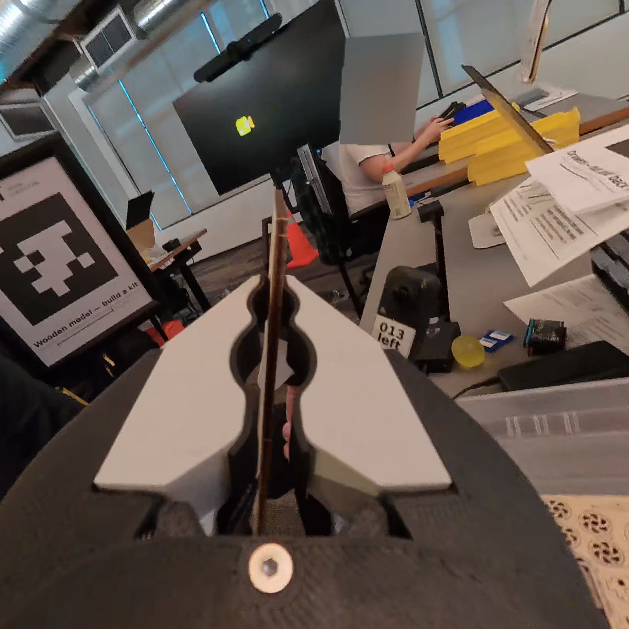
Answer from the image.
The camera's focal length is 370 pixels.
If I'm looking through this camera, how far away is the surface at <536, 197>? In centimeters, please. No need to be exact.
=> 52 cm
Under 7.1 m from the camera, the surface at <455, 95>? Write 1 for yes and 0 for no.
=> 1
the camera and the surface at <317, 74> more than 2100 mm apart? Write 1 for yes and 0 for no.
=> 1
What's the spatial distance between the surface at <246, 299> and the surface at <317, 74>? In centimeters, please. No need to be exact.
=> 356 cm
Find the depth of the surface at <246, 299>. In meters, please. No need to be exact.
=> 0.11 m
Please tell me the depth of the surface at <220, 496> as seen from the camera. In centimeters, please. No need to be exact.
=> 7 cm
